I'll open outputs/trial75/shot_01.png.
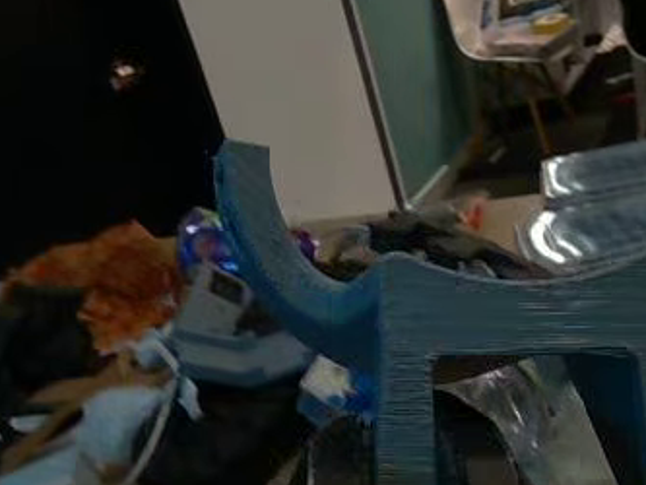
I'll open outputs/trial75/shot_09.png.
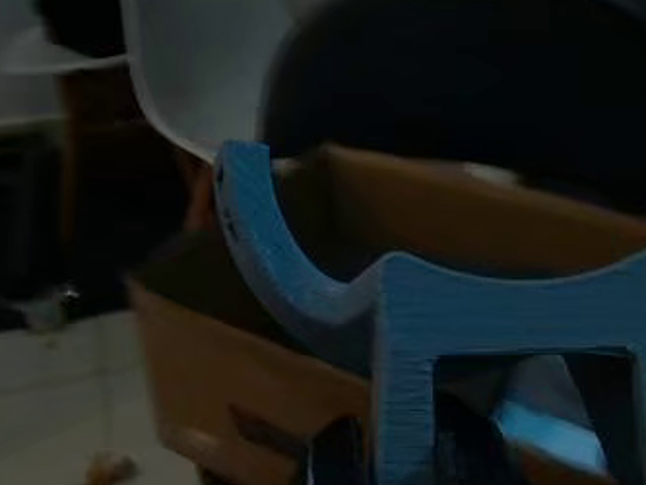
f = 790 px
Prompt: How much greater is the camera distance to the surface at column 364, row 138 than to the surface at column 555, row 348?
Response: 74.8 cm.

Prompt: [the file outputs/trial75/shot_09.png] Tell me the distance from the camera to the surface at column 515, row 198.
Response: 74.7 cm.

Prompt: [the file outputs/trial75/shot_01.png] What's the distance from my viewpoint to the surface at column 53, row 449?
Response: 43.6 cm.

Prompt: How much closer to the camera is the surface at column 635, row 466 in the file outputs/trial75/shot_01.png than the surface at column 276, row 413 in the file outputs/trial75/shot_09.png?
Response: 47.6 cm.

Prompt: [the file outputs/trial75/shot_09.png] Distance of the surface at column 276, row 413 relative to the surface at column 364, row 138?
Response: 36.6 cm.

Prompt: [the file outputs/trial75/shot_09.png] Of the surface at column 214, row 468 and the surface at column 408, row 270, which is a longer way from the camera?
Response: The surface at column 214, row 468.

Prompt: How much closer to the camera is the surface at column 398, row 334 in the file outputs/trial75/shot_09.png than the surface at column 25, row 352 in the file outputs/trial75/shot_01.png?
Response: 42.7 cm.

